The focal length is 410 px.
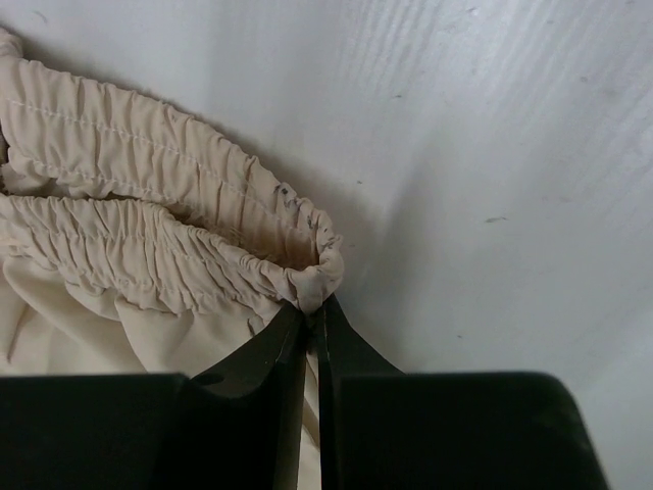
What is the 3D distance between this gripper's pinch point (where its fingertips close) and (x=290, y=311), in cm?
3.0

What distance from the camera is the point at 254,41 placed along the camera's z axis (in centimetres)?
11.7

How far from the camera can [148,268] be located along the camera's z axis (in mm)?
154

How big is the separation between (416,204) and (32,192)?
14.7 cm

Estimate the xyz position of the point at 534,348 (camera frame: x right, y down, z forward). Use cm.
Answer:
(6.8, 3.3, 13.2)

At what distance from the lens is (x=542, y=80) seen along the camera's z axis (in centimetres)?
9.3

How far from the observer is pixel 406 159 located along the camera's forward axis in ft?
0.38

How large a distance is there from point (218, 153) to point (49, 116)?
62 millimetres

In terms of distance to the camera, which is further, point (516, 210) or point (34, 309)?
point (34, 309)

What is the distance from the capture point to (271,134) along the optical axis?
0.13 m

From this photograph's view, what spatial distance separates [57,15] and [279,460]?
0.17 metres

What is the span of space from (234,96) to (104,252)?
0.08 meters

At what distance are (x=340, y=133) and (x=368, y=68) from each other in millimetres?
20

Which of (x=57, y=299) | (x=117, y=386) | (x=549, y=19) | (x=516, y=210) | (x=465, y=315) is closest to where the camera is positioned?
(x=117, y=386)

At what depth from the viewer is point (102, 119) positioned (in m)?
0.14

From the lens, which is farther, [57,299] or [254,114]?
[57,299]

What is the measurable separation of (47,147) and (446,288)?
0.15 metres

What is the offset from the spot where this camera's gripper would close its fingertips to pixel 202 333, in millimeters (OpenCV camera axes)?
(-46, 15, 14)

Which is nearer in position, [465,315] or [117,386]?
[117,386]

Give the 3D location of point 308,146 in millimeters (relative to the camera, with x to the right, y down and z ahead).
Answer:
(-6, -32, 127)

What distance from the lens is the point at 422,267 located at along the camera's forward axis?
0.13 metres

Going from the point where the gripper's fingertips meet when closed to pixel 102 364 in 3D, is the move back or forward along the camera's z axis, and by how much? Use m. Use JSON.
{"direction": "forward", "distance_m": 0.038}

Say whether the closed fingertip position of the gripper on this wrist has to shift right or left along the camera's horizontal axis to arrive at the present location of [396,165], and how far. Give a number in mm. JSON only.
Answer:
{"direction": "right", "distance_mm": 25}

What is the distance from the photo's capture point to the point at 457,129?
0.11 metres

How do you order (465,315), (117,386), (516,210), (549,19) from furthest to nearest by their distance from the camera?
(465,315), (516,210), (549,19), (117,386)

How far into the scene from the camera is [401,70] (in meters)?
0.10

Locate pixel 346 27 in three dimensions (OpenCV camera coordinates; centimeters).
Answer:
(0.5, -5.8, 10.5)
